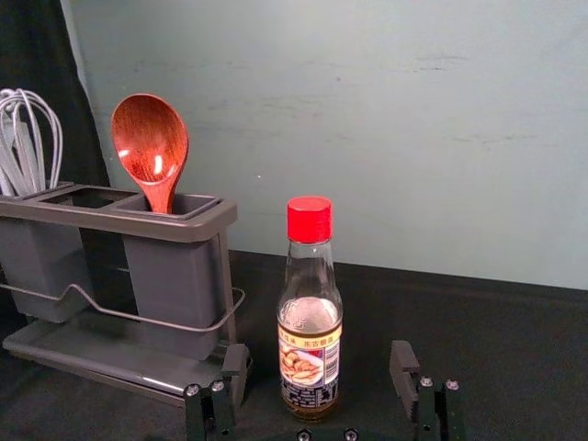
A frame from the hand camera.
[request] At what distance from the camera does the bottle seen at (x=310, y=354) appear?
(A) 12.2 cm
(B) 50.2 cm
(C) 24.8 cm
(D) 101.9 cm
[reply] C
[request] At what distance from the camera does pixel (x=185, y=369) appear?
(A) 19.2 cm
(B) 31.3 cm
[reply] B
[request] At what distance from the camera does pixel (x=557, y=163) appear?
(A) 25.9 cm
(B) 41.4 cm
(C) 66.4 cm
(D) 16.1 cm
[reply] C
[request] At what distance from the camera does pixel (x=266, y=83) appear?
(A) 75.4 cm
(B) 35.3 cm
[reply] A
[request] At what distance from the camera does pixel (x=62, y=122) appear?
(A) 269.0 cm
(B) 482.0 cm
(C) 150.1 cm
(D) 83.8 cm
[reply] D
[request] At what distance from the camera does pixel (x=525, y=414) appear?
(A) 49.5 cm
(B) 29.0 cm
[reply] B
[request] Is pixel (x=331, y=29) located more distant from the camera compared to pixel (x=535, y=354)?
(A) No
(B) Yes
[reply] B
[request] What is the distance between pixel (x=185, y=369) and the bottle seen at (x=310, y=354), measured point to point?
(A) 13.0 cm
(B) 3.2 cm
(C) 6.4 cm
[reply] A
